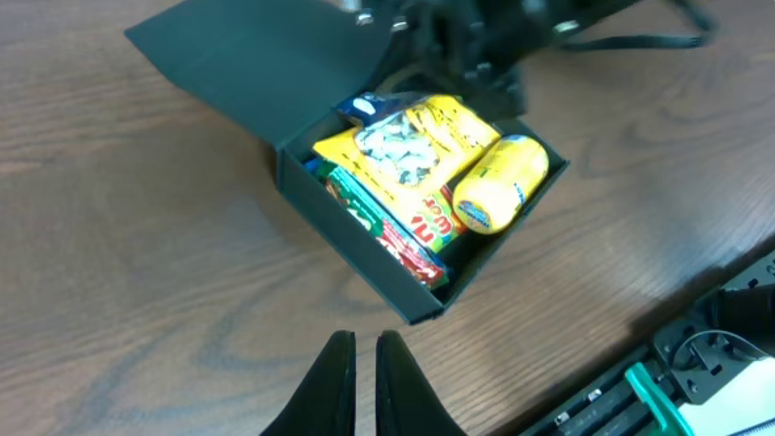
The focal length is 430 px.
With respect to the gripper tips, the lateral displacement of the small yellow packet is 3.9 cm right.
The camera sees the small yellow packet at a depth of 40.1 cm.
